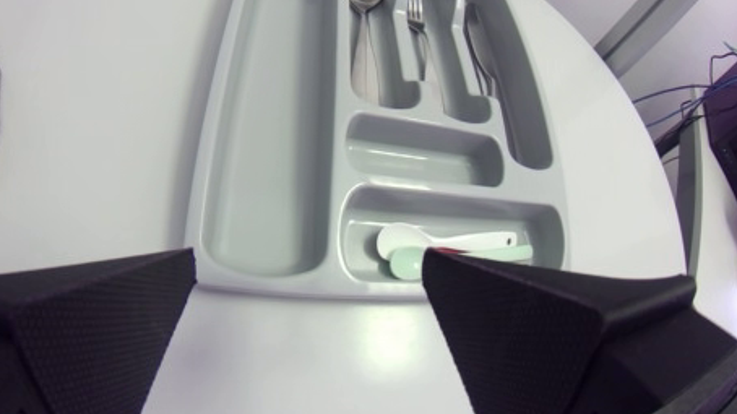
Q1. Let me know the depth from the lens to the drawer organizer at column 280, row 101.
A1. 27.5 cm.

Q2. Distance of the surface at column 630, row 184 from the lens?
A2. 40.0 cm.

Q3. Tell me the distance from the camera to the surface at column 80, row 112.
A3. 21.7 cm.

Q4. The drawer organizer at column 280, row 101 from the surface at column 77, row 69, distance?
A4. 18.7 cm.

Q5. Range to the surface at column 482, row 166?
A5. 28.9 cm.

